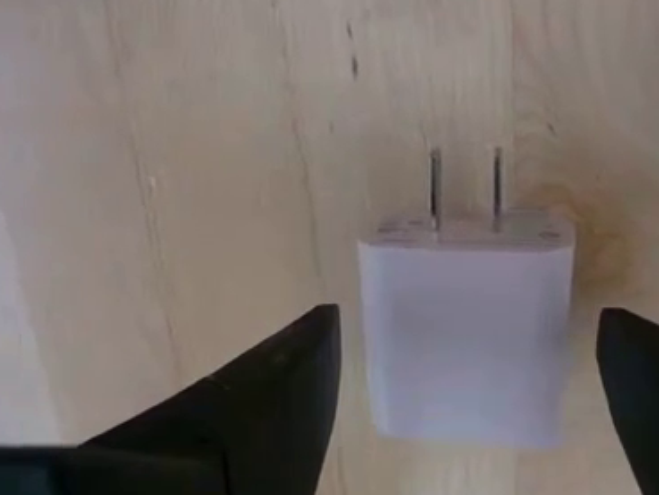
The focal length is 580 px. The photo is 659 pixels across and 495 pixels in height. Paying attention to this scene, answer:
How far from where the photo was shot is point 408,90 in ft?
0.412

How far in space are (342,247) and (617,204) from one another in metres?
0.064

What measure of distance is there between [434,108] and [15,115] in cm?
11.1

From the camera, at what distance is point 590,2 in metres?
0.108

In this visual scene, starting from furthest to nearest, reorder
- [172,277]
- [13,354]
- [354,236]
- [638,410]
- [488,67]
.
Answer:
1. [13,354]
2. [172,277]
3. [354,236]
4. [488,67]
5. [638,410]

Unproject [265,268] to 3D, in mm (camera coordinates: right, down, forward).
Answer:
(-16, 5, 150)

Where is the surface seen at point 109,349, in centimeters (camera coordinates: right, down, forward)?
(-6.2, 2.9, 17.4)

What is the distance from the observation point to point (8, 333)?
185 mm

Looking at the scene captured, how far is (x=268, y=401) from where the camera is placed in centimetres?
7.2

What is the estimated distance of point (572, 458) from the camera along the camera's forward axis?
138 millimetres

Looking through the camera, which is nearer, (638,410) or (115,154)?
(638,410)

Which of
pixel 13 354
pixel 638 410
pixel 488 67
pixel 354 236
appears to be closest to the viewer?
pixel 638 410

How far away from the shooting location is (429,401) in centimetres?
12.0

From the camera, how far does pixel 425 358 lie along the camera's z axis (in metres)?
0.117

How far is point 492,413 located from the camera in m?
0.116

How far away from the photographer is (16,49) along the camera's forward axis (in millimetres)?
155

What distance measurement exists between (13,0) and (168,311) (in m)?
0.087

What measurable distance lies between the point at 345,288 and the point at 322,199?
23 millimetres

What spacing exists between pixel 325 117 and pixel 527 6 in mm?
50

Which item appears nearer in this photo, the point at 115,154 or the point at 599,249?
the point at 599,249

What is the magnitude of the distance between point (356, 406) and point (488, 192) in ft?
0.220

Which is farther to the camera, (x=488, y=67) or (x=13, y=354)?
(x=13, y=354)

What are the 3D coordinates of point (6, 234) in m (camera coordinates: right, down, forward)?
(-0.090, -0.004, 0.174)
